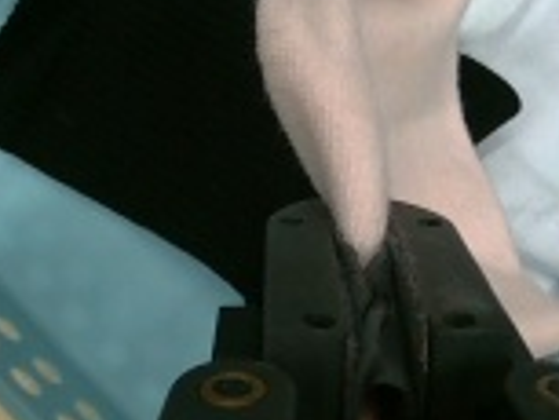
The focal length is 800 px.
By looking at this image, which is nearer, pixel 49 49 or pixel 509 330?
pixel 509 330

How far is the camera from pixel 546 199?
0.210m

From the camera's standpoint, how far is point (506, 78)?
0.216 metres

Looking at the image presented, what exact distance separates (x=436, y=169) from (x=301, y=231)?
0.185 feet

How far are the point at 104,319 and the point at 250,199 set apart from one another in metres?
0.053

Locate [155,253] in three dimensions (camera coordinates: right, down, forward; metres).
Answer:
(-0.035, 0.012, 0.221)

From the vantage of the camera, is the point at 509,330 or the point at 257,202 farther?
the point at 257,202

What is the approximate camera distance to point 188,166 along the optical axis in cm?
21.4

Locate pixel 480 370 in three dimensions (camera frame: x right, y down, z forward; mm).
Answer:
(20, 16, 80)

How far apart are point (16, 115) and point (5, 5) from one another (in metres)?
0.033

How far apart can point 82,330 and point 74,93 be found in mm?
65

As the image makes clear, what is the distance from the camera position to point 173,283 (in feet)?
0.725

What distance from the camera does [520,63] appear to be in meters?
0.217

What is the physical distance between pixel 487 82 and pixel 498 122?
11 millimetres

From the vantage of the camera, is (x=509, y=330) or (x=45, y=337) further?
(x=45, y=337)

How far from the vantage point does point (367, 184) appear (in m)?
0.115

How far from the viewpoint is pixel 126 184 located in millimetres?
217

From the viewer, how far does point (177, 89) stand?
0.215 metres

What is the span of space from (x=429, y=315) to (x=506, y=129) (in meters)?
0.144

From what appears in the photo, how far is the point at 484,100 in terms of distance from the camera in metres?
0.207

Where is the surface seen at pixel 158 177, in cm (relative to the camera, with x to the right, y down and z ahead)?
(-3.3, -0.9, 21.5)
